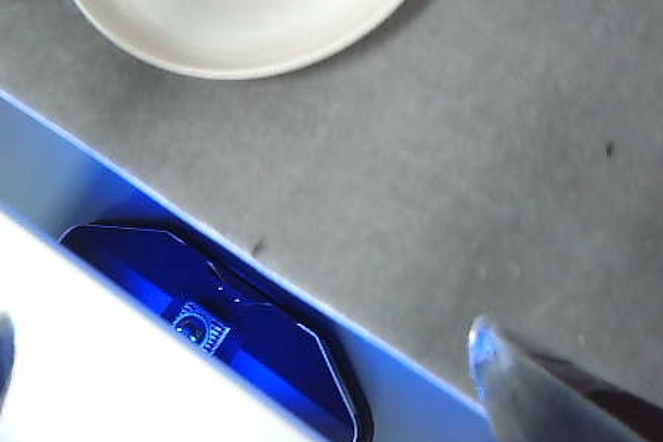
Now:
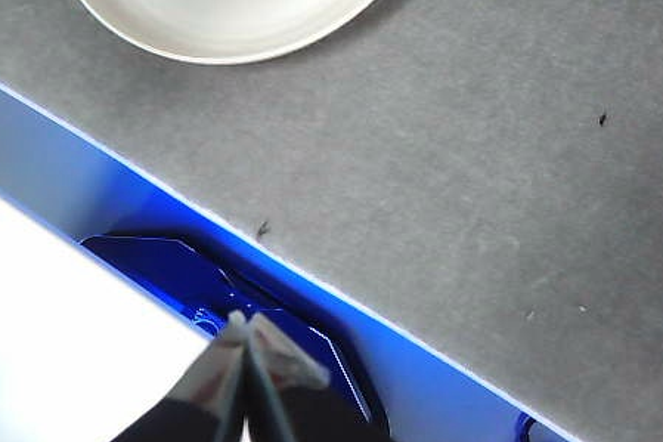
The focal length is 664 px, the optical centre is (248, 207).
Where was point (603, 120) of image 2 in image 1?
[610, 150]
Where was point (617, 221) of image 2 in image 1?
[620, 253]
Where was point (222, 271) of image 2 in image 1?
[211, 264]
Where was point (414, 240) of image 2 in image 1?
[414, 264]
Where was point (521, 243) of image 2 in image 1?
[522, 270]
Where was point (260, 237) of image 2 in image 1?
[256, 253]
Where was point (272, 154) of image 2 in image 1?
[272, 170]
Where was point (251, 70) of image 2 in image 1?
[253, 82]
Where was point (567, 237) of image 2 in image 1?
[569, 267]
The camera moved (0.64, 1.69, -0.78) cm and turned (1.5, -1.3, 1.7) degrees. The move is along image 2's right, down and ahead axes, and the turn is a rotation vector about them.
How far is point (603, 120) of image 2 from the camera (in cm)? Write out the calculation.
In image 1: (610, 150)
Lens distortion: small
Without the rotation = (610, 150) rotated by (-1.5, 1.3, -1.7) degrees = (627, 156)
Shift in y = 156 - 120 = 36 px
Pixels from centre = 156 - 207 = -51 px
Depth = (focal length × move down - pixels from centre × move ahead) / shift = (664 × 1.69 - (-51) × (-0.78)) / 36 = (1122.16 - 39.78) / 36 = 1082.38 / 36 = 30.1 cm
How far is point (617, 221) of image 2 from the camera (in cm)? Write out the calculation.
In image 1: (620, 253)
Lens distortion: small
Without the rotation = (620, 253) rotated by (-1.5, 1.3, -1.7) degrees = (642, 260)
Shift in y = 260 - 221 = 39 px
Pixels from centre = 260 - 207 = 53 px
Depth = (focal length × move down - pixels from centre × move ahead) / shift = (664 × 1.69 - 53 × (-0.78)) / 39 = (1122.16 - (-41.34)) / 39 = 1163.5 / 39 = 29.8 cm
